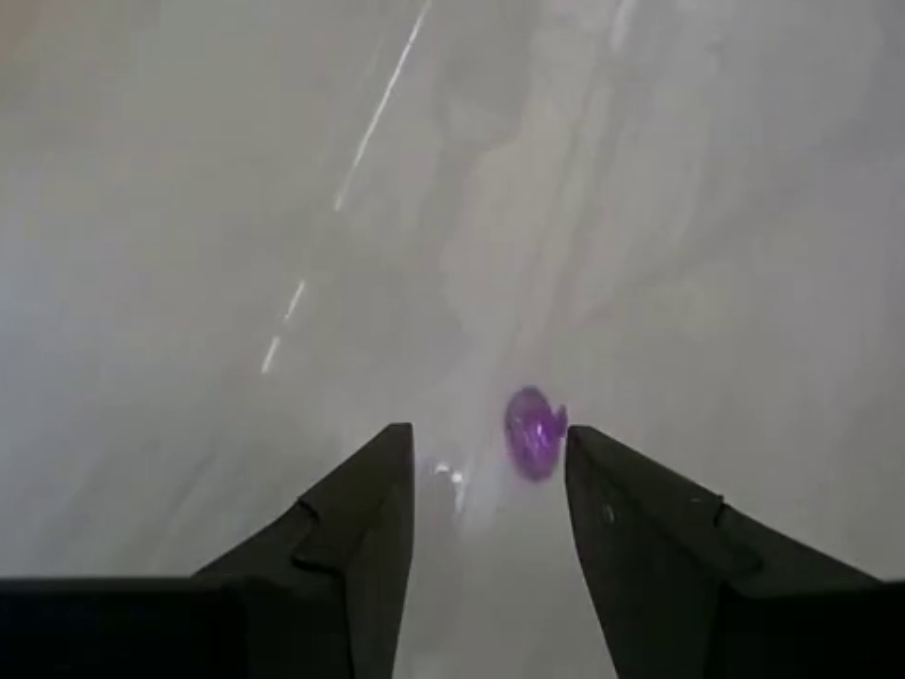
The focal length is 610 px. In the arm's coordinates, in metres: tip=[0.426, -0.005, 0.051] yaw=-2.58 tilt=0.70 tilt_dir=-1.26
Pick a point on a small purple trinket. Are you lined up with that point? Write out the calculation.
Small purple trinket: pixel (534, 425)
Spot straight below the gripper: (435, 482)
Offset right in the image ~ 0.028 m
Offset up in the image ~ 0.016 m
Image right, in the arm's axes = (cos(yaw), sin(yaw)) = (cos(-2.58), sin(-2.58)) = (-0.846, -0.533)
Image up, in the arm's axes = (-sin(yaw), cos(yaw)) = (0.533, -0.846)
Move = offset right * image right + offset up * image up = 0.028 * (-0.846, -0.533) + 0.016 * (0.533, -0.846) = (-0.015, -0.028) m
Goal = tip + move = (0.426, -0.005) + (-0.015, -0.028) = (0.411, -0.033) m
Length of the move = sqrt((-0.015)**2 + (-0.028)**2) = 0.032 m
Lined up (within 0.02 m)? 0.032 >= 0.02, so no
